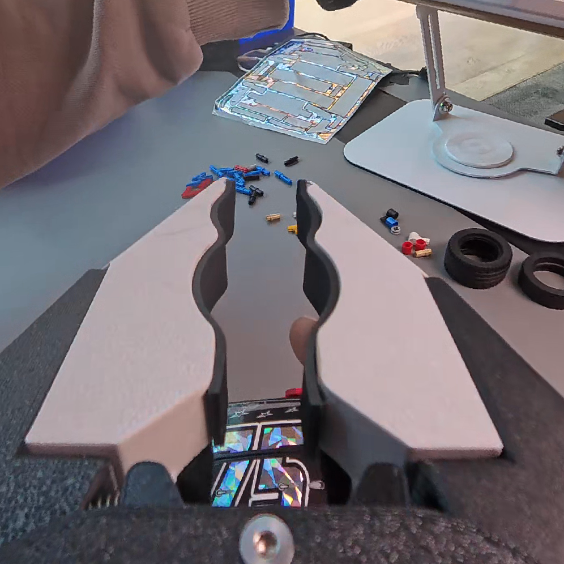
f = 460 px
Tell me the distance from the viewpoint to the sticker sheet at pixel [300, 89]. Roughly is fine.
54 cm
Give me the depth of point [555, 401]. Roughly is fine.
7 cm
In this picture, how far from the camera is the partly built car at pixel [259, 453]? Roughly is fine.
20 cm
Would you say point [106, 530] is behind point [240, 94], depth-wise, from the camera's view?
No
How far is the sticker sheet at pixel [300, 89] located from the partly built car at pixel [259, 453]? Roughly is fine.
47 cm
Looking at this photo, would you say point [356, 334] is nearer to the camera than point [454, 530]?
No
